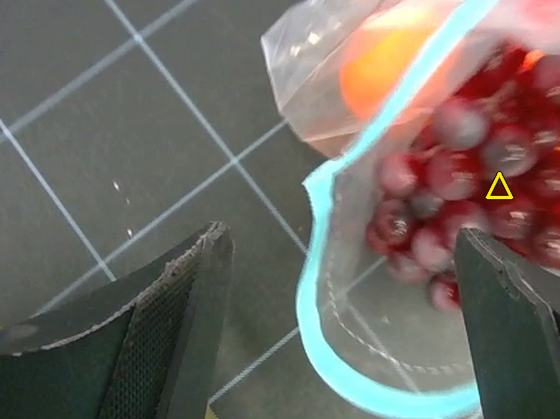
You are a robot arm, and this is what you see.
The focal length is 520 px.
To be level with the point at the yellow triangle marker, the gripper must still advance 5.0 centimetres.
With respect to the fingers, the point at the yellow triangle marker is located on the right.
